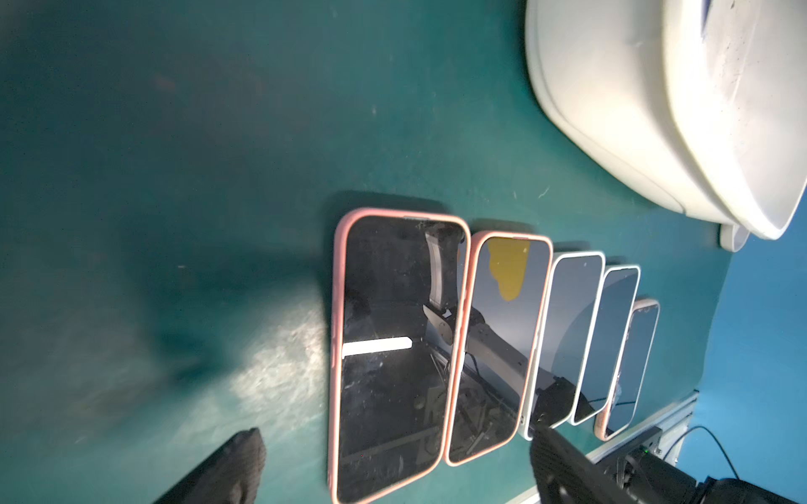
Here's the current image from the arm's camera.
pointing at the pink-cased phone seen at column 362, row 212: required horizontal and vertical move
[cm] Roughly is fine. Return JSON. Use signs: + is right and down.
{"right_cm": -2, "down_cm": -5}
What's the forward offset of the pink-cased phone seen at column 362, row 212 from the fingertips along the tool axis, in cm? Roughly is fine. Return JSON.
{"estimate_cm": 6}
